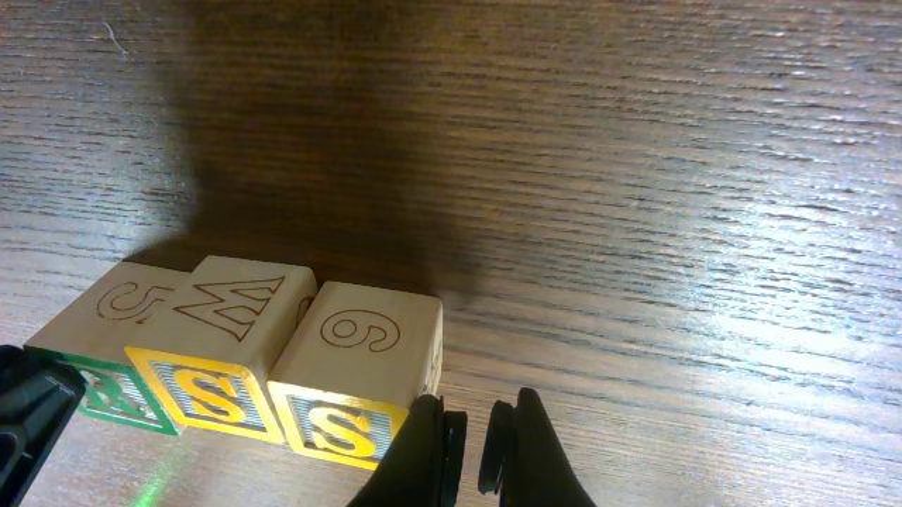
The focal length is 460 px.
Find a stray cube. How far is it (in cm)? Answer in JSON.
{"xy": [358, 365], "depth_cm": 9.3}
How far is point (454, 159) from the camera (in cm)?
8.7
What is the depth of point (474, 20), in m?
0.071
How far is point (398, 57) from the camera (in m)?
0.077
